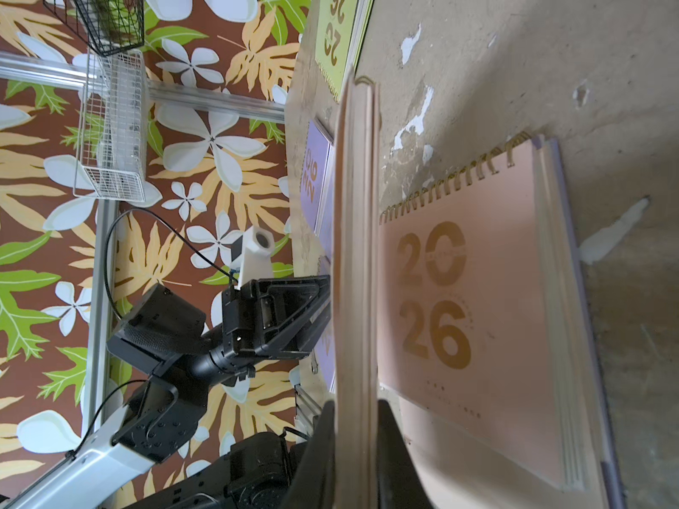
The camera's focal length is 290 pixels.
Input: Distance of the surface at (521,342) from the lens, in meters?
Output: 0.124
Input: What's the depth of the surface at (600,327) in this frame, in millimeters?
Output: 121
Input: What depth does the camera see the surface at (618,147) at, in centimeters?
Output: 11.4
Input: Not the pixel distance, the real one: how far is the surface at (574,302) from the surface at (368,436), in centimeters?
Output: 11.2
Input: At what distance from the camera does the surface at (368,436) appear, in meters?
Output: 0.072
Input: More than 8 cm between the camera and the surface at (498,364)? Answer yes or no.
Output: Yes.
